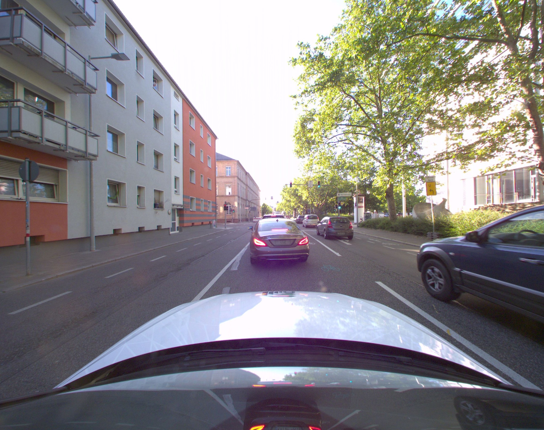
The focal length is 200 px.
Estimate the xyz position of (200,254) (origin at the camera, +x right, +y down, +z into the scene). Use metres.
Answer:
(-3.10, 1.68, 8.43)

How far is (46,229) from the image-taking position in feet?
24.6

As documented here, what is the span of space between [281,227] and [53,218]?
8.69 m

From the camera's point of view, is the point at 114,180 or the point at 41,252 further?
the point at 114,180

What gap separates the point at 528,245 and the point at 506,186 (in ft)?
98.8

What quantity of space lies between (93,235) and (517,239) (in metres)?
13.1

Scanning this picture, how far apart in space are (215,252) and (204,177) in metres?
16.9

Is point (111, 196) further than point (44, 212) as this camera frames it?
Yes

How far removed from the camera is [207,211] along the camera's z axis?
80.0ft

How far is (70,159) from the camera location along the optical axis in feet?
26.8

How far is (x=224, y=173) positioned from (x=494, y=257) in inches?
1786

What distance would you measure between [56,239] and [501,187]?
34.7m

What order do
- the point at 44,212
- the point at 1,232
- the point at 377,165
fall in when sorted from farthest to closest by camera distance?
the point at 377,165, the point at 44,212, the point at 1,232

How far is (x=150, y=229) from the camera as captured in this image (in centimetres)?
1349

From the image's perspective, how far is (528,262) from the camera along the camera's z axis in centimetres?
233

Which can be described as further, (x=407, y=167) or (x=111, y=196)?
(x=407, y=167)

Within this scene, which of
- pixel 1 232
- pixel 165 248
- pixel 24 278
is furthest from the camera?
pixel 165 248

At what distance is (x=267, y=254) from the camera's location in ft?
18.6

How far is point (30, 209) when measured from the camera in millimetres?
6986

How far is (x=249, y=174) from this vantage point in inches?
2310

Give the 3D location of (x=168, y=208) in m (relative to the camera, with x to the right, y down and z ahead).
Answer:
(-8.29, -0.40, 15.77)

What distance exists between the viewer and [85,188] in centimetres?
899

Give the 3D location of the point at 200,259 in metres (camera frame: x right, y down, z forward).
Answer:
(-2.76, 1.66, 7.44)
